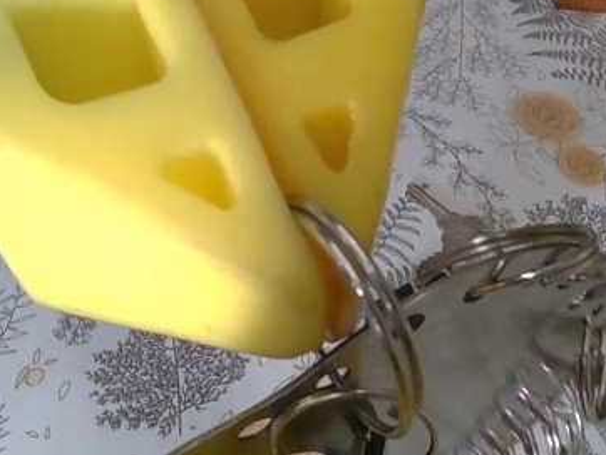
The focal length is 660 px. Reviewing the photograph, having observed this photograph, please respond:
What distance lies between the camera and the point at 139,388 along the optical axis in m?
0.264

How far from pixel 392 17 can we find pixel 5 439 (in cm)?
24.6

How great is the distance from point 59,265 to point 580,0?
452mm

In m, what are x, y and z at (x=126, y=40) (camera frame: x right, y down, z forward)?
(-0.016, -0.017, 0.060)

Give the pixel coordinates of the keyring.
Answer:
(372,305)

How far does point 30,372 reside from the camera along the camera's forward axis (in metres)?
0.269

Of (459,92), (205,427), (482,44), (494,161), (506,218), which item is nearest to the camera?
(205,427)

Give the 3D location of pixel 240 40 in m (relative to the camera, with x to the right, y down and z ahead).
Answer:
(-0.006, -0.017, 0.060)

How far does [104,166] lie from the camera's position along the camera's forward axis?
0.053m

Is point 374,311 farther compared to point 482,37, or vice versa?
point 482,37

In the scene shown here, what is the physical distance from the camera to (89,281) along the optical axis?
2.49 inches

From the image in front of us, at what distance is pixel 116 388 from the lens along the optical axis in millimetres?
265

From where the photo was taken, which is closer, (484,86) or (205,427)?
(205,427)

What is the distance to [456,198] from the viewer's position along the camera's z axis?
33.0 cm

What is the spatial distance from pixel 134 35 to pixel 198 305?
0.081ft

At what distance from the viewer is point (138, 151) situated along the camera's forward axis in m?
0.054

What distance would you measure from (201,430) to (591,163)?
24.4 cm

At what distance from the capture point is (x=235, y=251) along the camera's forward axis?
0.174ft

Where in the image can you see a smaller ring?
(349, 439)
